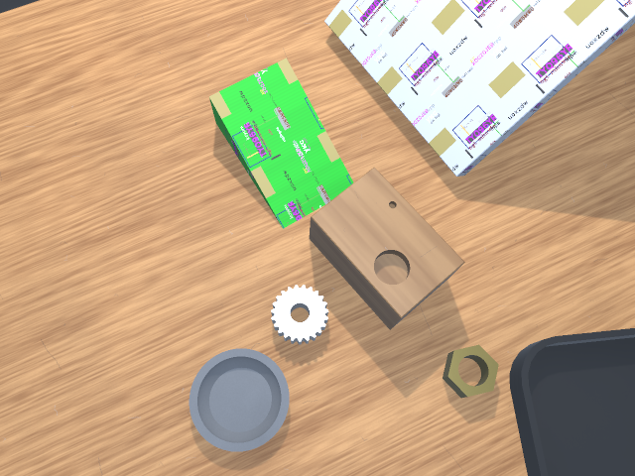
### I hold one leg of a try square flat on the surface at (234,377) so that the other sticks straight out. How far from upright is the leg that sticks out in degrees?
Around 0 degrees

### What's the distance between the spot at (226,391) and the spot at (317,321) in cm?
Around 6.4 centimeters

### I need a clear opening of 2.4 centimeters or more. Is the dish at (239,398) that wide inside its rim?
Yes

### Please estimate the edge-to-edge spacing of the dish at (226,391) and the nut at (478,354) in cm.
Around 8.8 centimeters

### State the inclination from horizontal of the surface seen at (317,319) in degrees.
Around 0 degrees

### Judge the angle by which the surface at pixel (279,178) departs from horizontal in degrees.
Around 20 degrees

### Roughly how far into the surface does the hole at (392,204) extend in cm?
Around 0.4 centimeters

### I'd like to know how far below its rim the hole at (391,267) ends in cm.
Around 0.7 centimeters

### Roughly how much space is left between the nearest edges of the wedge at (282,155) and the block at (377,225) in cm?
Around 0.7 centimeters

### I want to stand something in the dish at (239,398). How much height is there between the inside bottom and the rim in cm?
Around 0.7 centimeters

